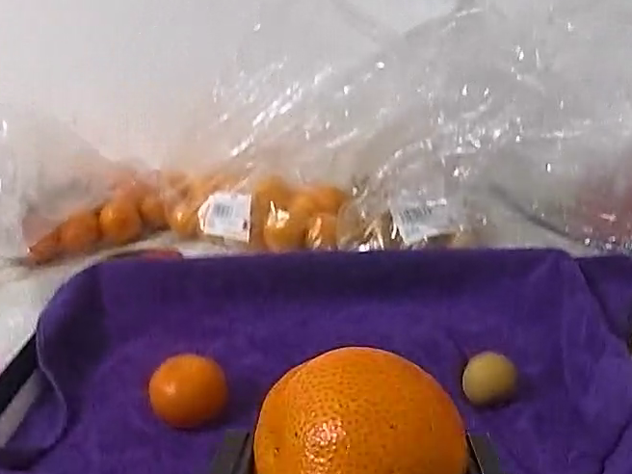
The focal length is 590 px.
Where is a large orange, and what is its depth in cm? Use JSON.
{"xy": [358, 438], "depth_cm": 9.7}
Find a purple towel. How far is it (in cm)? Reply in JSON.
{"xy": [578, 442], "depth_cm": 25.8}
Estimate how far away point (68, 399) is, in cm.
31.1
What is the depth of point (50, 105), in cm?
56.4
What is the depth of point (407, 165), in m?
0.418
